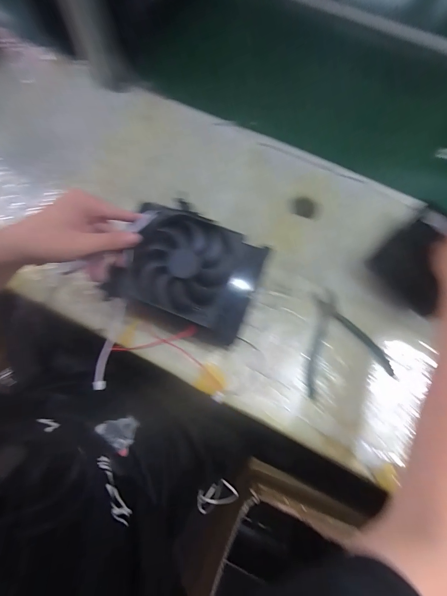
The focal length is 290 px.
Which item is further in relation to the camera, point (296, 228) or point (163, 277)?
point (296, 228)

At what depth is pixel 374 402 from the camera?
1.244ft

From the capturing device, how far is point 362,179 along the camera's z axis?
18.90 inches

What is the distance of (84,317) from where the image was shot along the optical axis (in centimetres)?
40.7

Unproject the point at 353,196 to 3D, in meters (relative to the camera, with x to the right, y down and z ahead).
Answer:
(0.209, -0.163, 0.468)

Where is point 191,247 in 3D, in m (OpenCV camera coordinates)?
(-0.038, -0.062, 0.352)

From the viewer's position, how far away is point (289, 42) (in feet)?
2.48

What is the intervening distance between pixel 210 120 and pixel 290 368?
1.452 ft

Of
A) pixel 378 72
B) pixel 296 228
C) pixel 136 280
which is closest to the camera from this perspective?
pixel 136 280

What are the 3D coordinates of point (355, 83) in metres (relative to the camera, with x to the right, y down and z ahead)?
(0.351, -0.570, 0.771)

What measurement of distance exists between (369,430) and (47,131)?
0.70m

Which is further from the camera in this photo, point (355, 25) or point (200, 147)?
point (355, 25)

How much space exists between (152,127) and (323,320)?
17.50 inches

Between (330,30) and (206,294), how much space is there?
773 millimetres

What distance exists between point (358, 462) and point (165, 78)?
3.895 feet

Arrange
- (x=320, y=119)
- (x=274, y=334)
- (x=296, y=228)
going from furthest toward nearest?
(x=320, y=119), (x=296, y=228), (x=274, y=334)

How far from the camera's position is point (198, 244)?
1.160 ft

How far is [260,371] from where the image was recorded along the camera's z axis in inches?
15.36

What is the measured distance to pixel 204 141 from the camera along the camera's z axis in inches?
19.84

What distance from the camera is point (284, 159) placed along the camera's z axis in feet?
1.59

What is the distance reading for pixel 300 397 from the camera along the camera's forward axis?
0.38 m

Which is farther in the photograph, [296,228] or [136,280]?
[296,228]

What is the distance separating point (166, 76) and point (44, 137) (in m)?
0.66
